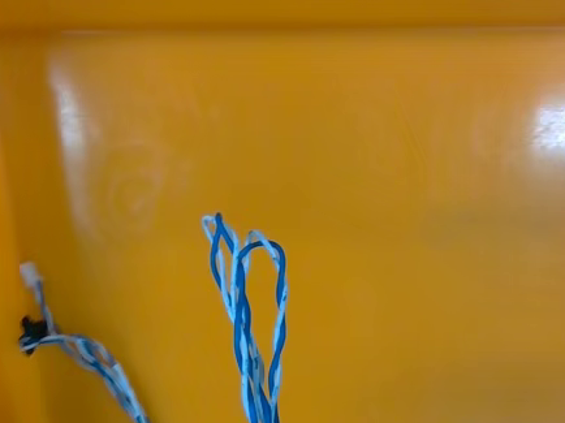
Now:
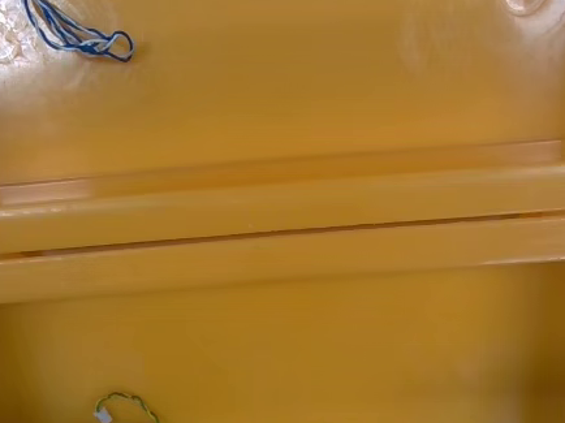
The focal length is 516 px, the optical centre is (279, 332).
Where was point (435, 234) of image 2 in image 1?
out of view
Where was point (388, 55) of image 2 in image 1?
out of view
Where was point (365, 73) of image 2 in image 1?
out of view
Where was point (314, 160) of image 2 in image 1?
out of view
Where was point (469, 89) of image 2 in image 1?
out of view
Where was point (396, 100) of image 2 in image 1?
out of view
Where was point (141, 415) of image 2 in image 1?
out of view
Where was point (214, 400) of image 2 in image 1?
out of view
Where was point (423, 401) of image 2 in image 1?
out of view
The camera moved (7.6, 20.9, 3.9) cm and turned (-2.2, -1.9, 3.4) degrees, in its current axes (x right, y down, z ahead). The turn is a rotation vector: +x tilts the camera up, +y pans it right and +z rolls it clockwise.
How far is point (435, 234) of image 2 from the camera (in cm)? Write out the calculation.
Same point in image 1: out of view, so can't triangulate
Depth ~ 16.4 cm
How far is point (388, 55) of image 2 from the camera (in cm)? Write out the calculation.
Same point in image 1: out of view, so can't triangulate
Depth ~ 20.2 cm
